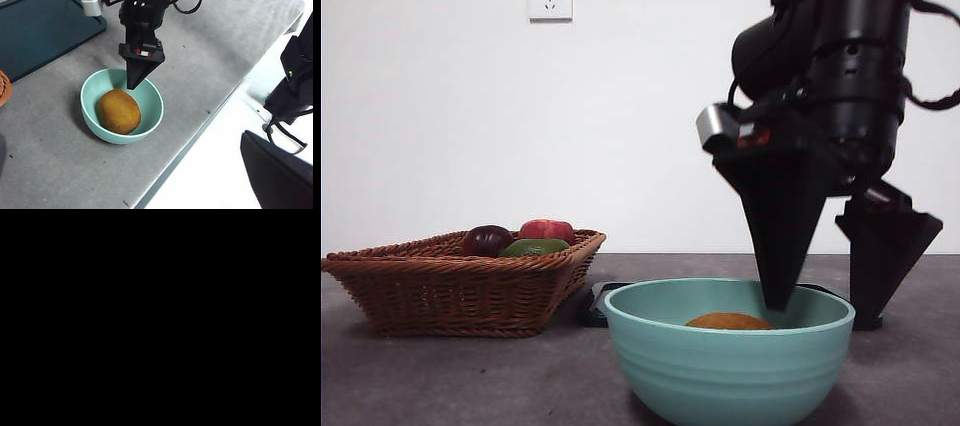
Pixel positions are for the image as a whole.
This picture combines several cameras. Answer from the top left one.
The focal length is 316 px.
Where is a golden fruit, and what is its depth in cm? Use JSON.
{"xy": [118, 111], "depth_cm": 44.4}
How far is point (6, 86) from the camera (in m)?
0.40
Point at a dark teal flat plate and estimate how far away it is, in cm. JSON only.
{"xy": [29, 25], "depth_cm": 57.8}
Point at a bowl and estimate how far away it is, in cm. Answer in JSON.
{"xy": [88, 107], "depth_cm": 46.7}
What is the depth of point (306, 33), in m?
0.47
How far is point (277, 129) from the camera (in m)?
0.55
